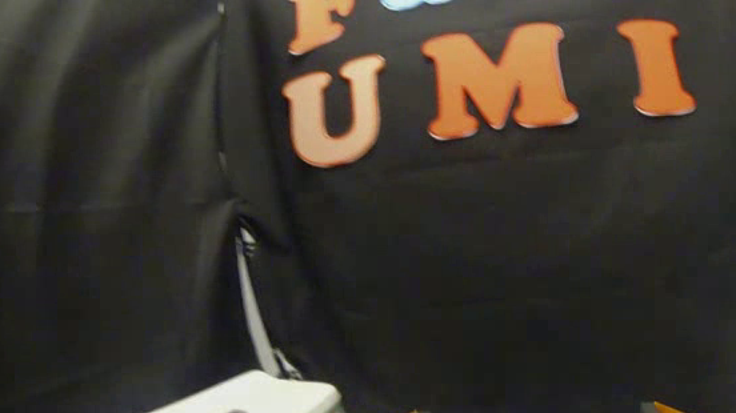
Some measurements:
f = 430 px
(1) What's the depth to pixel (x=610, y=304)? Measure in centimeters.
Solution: The depth is 96.6 cm.
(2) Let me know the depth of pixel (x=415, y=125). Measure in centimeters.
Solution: Approximately 118.0 cm.
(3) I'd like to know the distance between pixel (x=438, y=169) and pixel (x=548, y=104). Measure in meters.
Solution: Somewhere around 0.356 m.
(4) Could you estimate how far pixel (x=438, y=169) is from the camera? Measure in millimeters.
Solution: 1156 mm.
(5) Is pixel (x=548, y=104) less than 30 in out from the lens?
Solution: No.
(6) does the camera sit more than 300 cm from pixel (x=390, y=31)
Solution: No.
